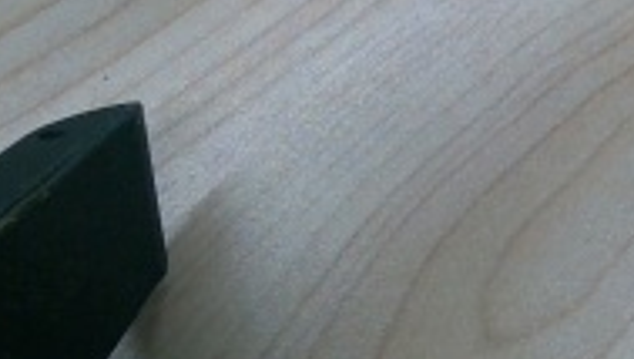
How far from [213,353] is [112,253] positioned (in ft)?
0.11

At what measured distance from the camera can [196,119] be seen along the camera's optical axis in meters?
0.13

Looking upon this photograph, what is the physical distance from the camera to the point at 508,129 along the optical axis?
0.382 ft

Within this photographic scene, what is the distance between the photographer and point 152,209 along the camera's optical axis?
0.307 ft

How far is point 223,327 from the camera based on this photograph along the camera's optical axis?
113mm

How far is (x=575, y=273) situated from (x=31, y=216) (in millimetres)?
74

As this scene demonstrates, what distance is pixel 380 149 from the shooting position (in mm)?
119

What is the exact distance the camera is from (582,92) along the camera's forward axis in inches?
4.59

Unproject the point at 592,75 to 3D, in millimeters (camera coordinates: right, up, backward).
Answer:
(47, 18, -117)

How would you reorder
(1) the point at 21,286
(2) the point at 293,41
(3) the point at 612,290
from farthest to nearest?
(2) the point at 293,41, (3) the point at 612,290, (1) the point at 21,286

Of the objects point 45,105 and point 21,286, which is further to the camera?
point 45,105

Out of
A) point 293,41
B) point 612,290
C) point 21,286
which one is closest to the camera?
point 21,286

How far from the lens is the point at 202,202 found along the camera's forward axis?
12.1 centimetres

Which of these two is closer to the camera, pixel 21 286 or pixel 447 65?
pixel 21 286

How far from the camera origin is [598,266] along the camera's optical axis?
0.11 m

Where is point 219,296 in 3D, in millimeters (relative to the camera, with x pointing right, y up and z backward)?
(-14, -17, -115)

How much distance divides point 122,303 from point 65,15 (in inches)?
2.78

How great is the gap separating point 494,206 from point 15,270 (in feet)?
0.22

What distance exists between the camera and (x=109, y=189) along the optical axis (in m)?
0.08

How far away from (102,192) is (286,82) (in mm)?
50

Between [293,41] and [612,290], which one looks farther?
[293,41]

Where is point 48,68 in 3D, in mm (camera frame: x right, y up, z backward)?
(-45, 19, -135)
